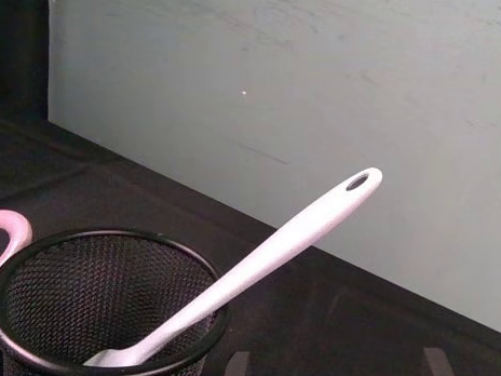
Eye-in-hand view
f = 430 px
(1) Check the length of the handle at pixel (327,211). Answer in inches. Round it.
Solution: It comes to about 5 in.
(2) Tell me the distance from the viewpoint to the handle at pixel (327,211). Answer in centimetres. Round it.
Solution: The camera is 17 cm from the handle at pixel (327,211).
